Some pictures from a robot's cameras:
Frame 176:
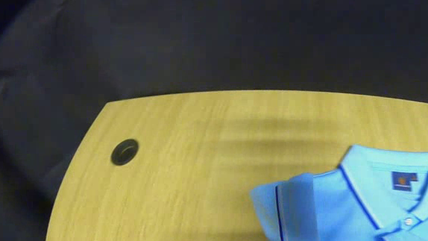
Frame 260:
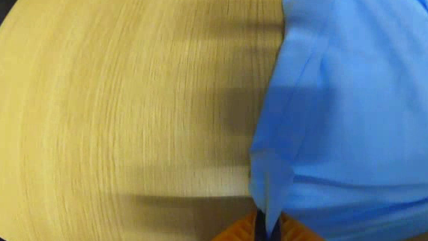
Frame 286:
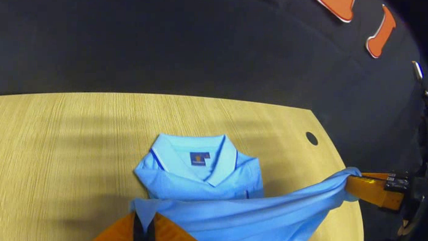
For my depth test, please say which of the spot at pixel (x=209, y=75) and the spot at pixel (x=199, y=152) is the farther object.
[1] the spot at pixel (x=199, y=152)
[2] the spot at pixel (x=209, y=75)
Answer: 2
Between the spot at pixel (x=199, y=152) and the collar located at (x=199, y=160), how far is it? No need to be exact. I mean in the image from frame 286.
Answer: 19 millimetres.
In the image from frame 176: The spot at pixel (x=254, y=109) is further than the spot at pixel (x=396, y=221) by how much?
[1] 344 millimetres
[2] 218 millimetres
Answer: 2
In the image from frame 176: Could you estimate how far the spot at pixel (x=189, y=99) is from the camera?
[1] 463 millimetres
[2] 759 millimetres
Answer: 1
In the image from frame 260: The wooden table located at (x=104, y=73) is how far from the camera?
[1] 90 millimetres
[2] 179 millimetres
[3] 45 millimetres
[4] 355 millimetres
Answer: 2
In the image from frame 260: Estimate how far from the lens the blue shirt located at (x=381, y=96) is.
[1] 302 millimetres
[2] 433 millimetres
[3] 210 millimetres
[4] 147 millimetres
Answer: 4
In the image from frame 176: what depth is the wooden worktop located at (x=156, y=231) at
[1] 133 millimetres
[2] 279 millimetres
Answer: 2
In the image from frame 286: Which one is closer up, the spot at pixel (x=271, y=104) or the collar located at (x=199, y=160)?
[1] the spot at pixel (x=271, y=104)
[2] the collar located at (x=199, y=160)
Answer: 2
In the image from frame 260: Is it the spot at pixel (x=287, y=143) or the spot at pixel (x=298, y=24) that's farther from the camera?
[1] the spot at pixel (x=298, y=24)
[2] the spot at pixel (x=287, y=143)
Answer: 1
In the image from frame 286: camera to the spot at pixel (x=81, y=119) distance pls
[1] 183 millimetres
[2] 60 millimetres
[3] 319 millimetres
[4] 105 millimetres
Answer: 3
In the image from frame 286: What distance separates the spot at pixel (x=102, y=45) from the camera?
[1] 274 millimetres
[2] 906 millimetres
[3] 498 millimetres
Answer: 1
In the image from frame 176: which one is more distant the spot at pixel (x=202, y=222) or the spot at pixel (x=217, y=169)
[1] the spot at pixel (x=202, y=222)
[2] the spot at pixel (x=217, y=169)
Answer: 2
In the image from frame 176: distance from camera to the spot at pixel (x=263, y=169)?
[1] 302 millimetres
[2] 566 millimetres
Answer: 1
